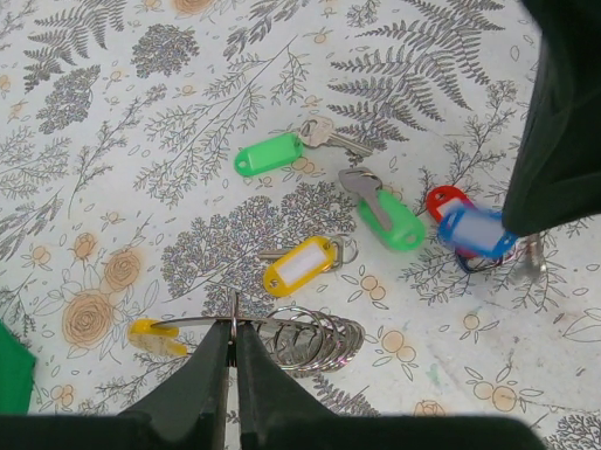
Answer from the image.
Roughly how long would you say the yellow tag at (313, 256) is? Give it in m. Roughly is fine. About 0.05 meters, I think.
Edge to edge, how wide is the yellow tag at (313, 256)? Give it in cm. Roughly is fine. My estimate is 2 centimeters.
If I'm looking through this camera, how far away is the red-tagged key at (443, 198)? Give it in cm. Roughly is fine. 27 centimeters or so.
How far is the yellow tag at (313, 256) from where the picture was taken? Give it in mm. The camera is 275 millimeters from the yellow tag at (313, 256).
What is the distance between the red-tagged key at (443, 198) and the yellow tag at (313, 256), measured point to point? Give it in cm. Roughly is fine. Straight line: 9 centimeters.
